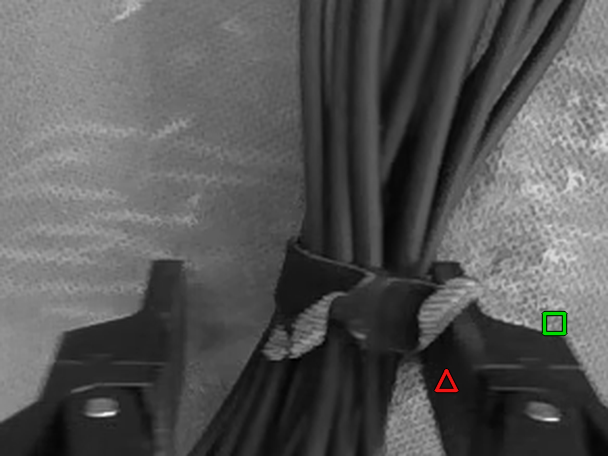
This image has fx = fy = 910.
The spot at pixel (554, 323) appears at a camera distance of 17.2 centimetres.
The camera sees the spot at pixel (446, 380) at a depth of 14.5 centimetres.
